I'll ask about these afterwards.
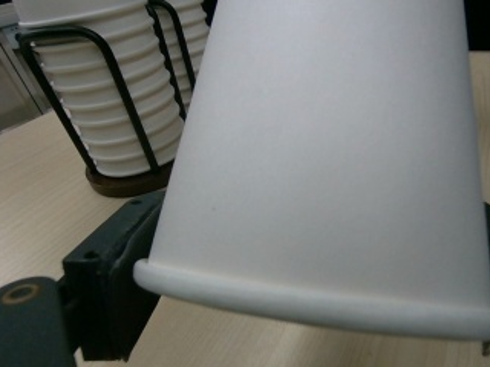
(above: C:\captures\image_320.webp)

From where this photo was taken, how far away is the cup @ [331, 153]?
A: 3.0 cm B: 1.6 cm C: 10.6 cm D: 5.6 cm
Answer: D
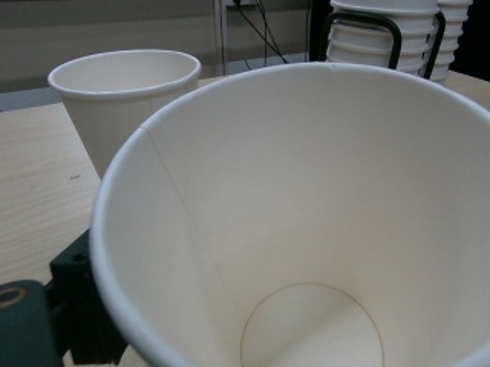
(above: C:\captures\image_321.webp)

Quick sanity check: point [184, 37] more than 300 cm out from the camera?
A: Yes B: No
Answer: B
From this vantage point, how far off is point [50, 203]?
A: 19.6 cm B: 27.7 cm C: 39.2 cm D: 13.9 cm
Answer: B
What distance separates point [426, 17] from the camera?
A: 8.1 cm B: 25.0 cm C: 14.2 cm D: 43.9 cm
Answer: B
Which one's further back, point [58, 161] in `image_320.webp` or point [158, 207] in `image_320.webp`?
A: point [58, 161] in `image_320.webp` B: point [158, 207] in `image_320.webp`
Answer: A
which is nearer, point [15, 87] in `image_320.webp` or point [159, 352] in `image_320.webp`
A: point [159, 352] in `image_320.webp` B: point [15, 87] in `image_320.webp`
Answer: A
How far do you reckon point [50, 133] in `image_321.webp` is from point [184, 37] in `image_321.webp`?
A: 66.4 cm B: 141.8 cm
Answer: B
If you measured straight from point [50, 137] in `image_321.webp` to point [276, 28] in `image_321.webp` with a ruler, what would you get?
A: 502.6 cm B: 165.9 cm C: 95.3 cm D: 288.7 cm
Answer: B
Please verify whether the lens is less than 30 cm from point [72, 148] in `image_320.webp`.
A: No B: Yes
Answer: A
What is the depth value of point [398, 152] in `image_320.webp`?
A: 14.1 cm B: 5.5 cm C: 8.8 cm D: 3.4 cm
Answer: B
